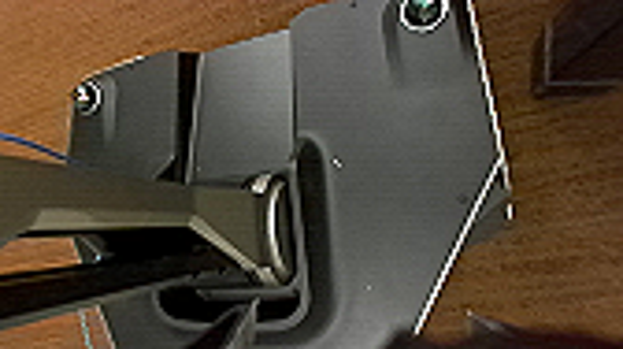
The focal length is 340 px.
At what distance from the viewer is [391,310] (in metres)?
0.362

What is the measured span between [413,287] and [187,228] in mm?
241

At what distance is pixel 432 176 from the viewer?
0.378 metres

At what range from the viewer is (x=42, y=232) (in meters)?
0.196

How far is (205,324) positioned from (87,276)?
21.5cm

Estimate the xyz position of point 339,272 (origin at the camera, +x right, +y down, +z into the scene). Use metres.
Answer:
(0.033, 0.112, 0.381)

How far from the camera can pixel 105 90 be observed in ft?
1.831

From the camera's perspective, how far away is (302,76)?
448mm

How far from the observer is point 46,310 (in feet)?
0.604

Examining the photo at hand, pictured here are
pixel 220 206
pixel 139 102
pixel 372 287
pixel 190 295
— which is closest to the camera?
pixel 220 206

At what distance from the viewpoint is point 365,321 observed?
0.365 metres

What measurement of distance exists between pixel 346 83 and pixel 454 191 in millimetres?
185

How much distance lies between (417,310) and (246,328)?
0.287m

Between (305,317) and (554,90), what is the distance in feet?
1.452

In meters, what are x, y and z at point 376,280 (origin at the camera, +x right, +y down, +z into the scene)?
(0.073, 0.117, 0.371)

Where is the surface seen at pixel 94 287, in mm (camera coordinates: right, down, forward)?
(-136, 71, 211)

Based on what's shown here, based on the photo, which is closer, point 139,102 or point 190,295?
point 190,295

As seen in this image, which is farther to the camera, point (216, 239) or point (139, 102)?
point (139, 102)

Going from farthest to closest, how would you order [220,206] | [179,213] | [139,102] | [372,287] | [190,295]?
[139,102] → [190,295] → [372,287] → [220,206] → [179,213]

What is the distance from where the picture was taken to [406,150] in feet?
1.284

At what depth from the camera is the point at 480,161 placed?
1.207 feet

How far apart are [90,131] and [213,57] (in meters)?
0.238

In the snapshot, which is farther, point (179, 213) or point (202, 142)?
point (202, 142)
